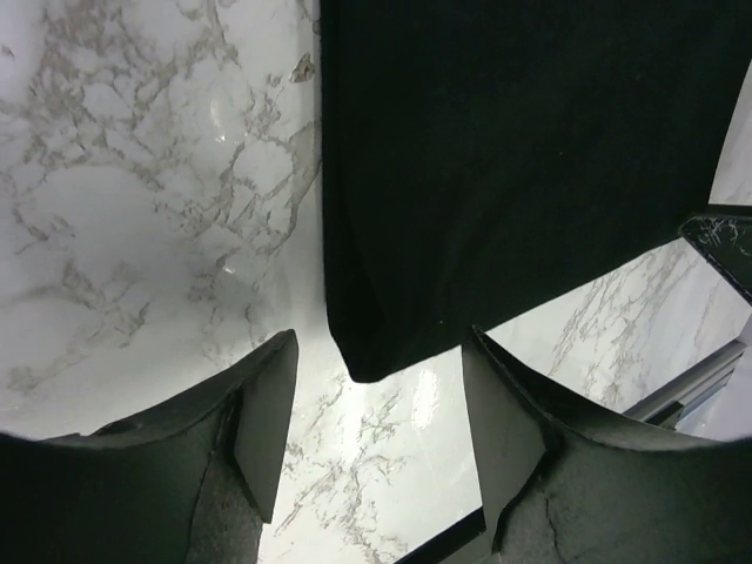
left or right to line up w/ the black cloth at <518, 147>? Right
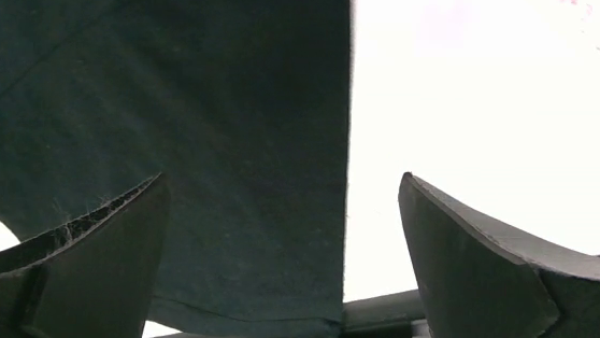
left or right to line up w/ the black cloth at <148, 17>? Left
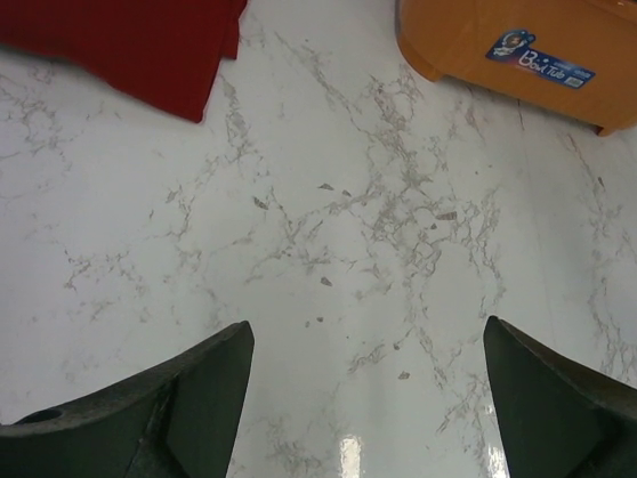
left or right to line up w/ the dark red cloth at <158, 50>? Left
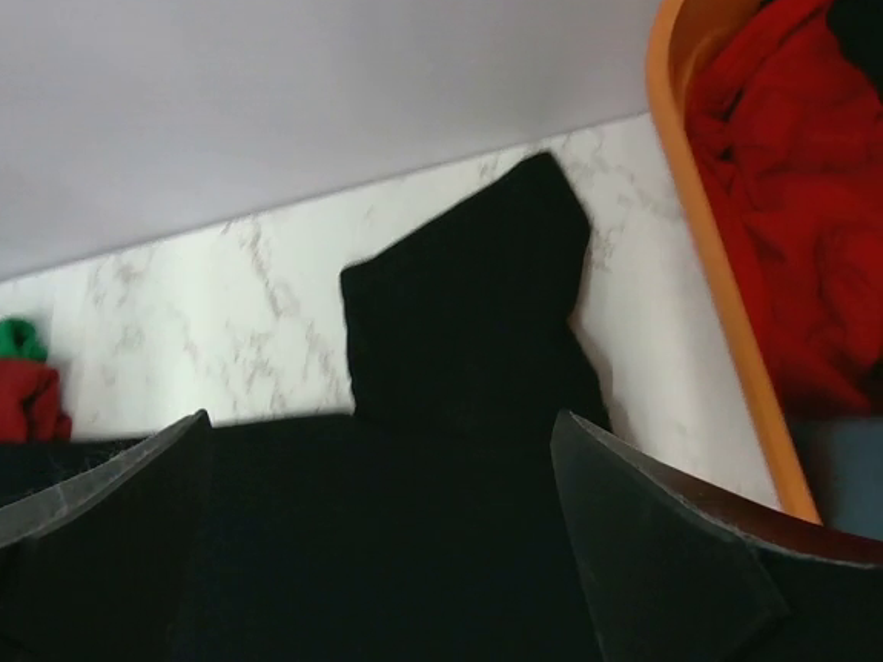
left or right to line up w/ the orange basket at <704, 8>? Right
